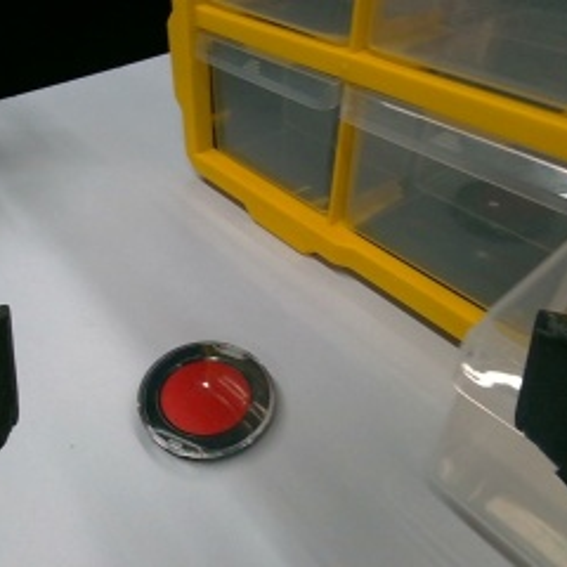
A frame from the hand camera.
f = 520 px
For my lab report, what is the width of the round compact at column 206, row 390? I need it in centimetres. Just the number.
6.1
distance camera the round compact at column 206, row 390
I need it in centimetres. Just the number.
23.6
